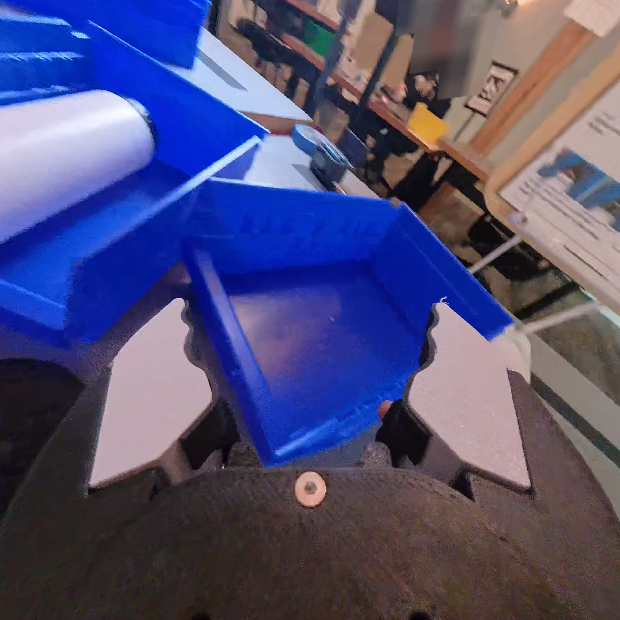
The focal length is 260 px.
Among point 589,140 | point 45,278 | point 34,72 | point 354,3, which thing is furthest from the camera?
point 354,3

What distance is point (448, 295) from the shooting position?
13.24 inches

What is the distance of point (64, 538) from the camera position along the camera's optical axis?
46 millimetres

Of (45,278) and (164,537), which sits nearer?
(164,537)

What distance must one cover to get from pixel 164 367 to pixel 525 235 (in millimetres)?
460

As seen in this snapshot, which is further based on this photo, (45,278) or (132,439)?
(45,278)

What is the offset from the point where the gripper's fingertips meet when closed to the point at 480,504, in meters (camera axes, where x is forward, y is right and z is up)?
(-0.093, 0.036, -0.047)

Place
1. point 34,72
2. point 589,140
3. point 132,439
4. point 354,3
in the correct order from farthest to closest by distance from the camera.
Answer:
point 354,3
point 589,140
point 34,72
point 132,439

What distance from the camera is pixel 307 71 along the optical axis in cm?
172.8

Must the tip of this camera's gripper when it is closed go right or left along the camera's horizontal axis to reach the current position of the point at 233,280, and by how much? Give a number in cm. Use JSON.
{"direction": "left", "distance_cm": 8.3}

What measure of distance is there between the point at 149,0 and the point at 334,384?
2.105 ft

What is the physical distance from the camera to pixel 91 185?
0.792 ft

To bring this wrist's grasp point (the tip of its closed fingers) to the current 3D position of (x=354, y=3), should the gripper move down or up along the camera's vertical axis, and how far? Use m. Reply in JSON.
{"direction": "up", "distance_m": 0.683}

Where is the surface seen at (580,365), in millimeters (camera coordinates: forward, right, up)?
(2253, 2340, -477)

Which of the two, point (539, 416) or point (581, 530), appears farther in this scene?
point (539, 416)

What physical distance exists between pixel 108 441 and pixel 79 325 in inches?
5.53

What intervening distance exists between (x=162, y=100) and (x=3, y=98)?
137 millimetres

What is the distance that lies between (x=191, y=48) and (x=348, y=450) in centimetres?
69.3

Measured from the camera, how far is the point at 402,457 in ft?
0.495

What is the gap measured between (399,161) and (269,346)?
13.442 ft

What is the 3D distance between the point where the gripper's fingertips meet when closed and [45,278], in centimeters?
21.4

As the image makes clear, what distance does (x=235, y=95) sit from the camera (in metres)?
0.521

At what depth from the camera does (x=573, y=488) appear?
0.054m

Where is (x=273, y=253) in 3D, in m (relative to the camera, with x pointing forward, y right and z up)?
(0.308, -0.043, 0.066)

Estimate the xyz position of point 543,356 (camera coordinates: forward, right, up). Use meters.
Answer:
(0.505, 0.454, -0.091)

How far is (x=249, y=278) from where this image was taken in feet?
0.988

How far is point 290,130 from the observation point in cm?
61.7
